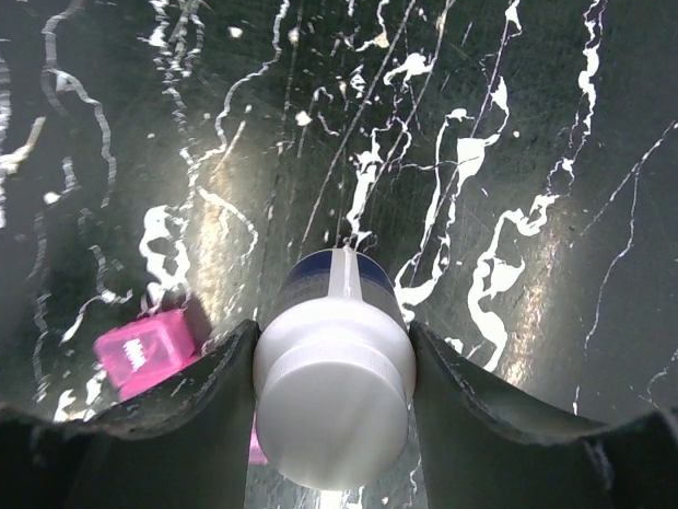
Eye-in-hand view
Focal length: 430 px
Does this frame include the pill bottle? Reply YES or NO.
YES.

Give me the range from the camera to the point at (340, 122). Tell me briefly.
20.0 centimetres.

